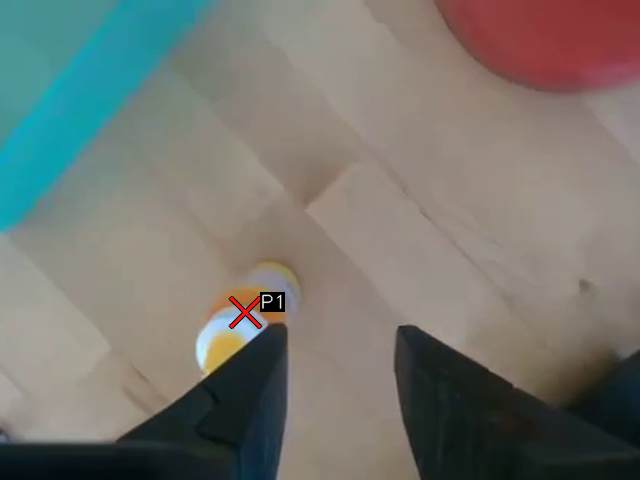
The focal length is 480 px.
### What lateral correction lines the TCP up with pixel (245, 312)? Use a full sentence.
With respect to the gripper tips, the lateral displacement of pixel (245, 312) is 3.2 centimetres to the left.

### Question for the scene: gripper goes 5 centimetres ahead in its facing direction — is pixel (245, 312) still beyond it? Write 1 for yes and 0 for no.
1

